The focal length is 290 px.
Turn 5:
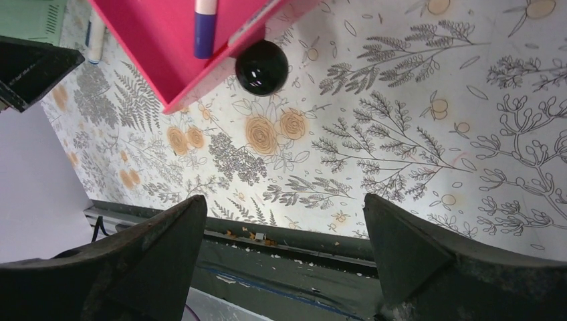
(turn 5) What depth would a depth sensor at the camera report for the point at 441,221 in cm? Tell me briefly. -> Maybe 21.8 cm.
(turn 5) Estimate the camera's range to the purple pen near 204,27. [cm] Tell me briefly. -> About 18.1 cm.
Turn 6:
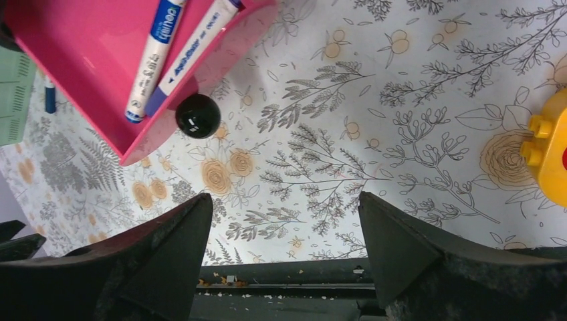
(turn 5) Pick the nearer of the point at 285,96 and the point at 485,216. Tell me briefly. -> The point at 485,216 is the nearer one.
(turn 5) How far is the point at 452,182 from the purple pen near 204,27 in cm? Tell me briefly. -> Roughly 19.6 cm.
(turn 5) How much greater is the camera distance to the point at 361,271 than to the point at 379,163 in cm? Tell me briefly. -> Looks like 5.8 cm.
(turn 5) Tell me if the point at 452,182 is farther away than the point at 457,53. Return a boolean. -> true
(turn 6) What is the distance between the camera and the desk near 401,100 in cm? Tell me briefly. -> It's roughly 20.2 cm from the lens.
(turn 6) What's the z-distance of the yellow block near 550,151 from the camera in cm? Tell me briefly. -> I'd say 14.7 cm.
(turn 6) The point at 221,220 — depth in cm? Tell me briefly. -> It's 33.3 cm away.
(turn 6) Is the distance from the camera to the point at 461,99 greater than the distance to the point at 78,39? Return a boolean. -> false
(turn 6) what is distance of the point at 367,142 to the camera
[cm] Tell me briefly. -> Around 22.3 cm.
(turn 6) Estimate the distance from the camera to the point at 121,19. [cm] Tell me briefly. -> 21.3 cm.
